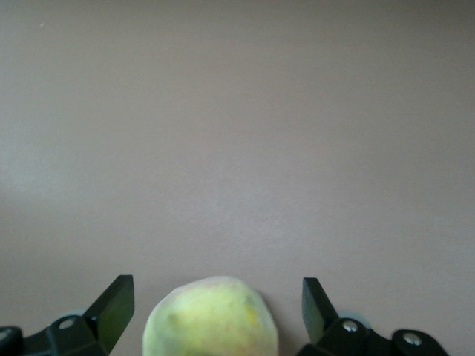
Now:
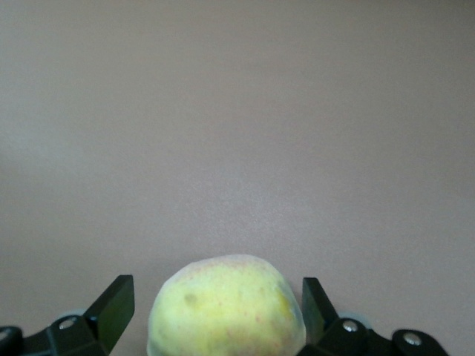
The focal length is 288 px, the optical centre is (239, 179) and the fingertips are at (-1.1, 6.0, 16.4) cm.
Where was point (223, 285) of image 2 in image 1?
[198, 304]
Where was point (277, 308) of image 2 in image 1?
[245, 319]
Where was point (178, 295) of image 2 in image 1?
[163, 315]
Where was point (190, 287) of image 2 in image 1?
[172, 308]
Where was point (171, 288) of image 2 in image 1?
[159, 310]
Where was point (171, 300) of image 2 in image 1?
[157, 320]
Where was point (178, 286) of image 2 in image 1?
[163, 308]
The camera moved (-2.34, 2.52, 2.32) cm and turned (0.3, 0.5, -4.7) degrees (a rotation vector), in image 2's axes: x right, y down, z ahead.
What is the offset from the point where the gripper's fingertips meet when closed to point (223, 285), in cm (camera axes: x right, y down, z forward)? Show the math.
Match in image 1: (198, 304)
Lens distortion: small
Corrected for the turn = (198, 304) rotated by (-0.3, -0.5, 4.7) degrees = (185, 302)
Shift in x = 185 - 223 = -38 px
Pixels from centre = 185 - 239 = -54 px
Depth = (focal length * move right - pixels from centre * move ahead) / shift = (288 * (-2.34) - (-54) * 2.32) / (-38) = (-673.92 - (-125.28)) / (-38) = -548.64 / (-38) = 14.4 cm
Right of the camera = (x - centre x) * depth / focal length = (223 - 239) * 14.4 / 288 = -0.8 cm
Down from the camera = (y - centre y) * depth / focal length = (285 - 179) * 14.4 / 288 = 5.3 cm
Offset = (right, down, depth) - fingertips = (-0.8, 5.3, 14.4) - (-1.1, 6.0, 16.4) = (0.3, -0.7, -2.0) cm
Between the fingers? yes
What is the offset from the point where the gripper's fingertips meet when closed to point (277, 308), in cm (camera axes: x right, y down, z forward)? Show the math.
Match in image 1: (245, 319)
Lens distortion: small
Corrected for the turn = (245, 319) rotated by (-0.3, -0.5, 4.7) degrees = (231, 321)
Shift in x = 231 - 277 = -46 px
Pixels from centre = 231 - 239 = -8 px
Depth = (focal length * move right - pixels from centre * move ahead) / shift = (288 * (-2.34) - (-8) * 2.32) / (-46) = (-673.92 - (-18.56)) / (-46) = -655.36 / (-46) = 14.2 cm
Right of the camera = (x - centre x) * depth / focal length = (277 - 239) * 14.2 / 288 = 1.9 cm
Down from the camera = (y - centre y) * depth / focal length = (308 - 179) * 14.2 / 288 = 6.4 cm
Offset = (right, down, depth) - fingertips = (1.9, 6.4, 14.2) - (-1.1, 6.0, 16.4) = (3.0, 0.4, -2.2) cm
Between the fingers? maybe
